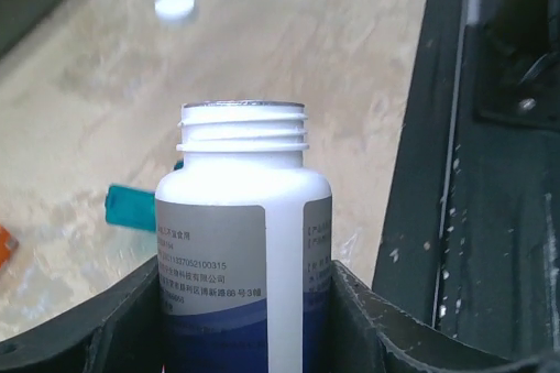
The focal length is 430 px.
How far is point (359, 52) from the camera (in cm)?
38.4
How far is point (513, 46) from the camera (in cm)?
35.1
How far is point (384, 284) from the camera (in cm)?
26.5
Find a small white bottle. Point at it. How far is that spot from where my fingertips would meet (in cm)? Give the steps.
Where the fingertips would meet: at (248, 274), depth ≈ 14.8 cm
Small white bottle: at (244, 216), depth ≈ 10.0 cm
Forward = object depth − fingertip depth = 10.0 − 14.8 = -4.8 cm
Right of the fingertips ≈ 0.2 cm
Down from the fingertips ≈ -2.1 cm
Straight-line distance = √(forward² + right² + down²) = √((-4.8)² + 0.2² + (-2.1)²) = 5.2 cm
